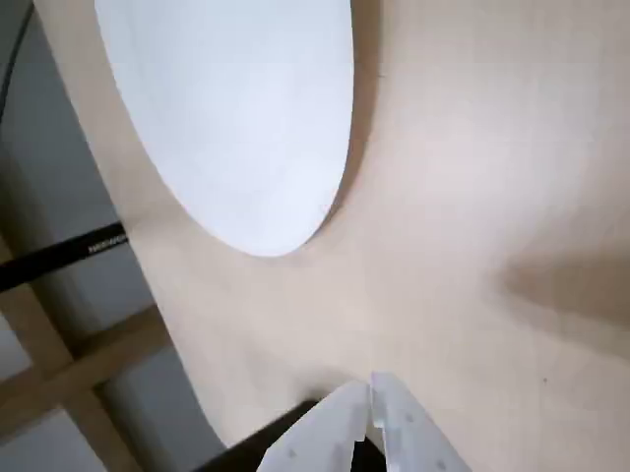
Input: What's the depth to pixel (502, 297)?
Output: ~119 millimeters
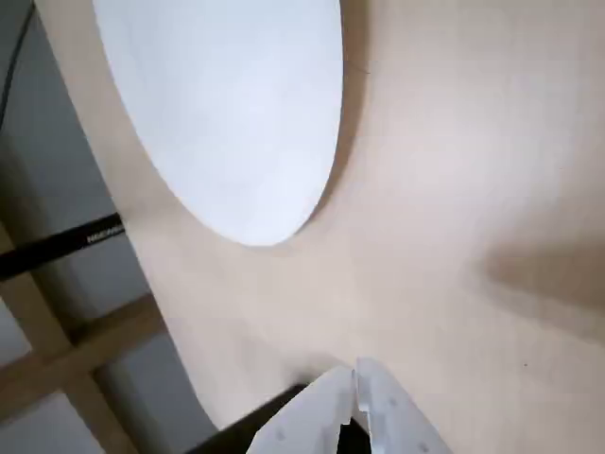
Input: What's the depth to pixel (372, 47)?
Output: ~111 millimeters
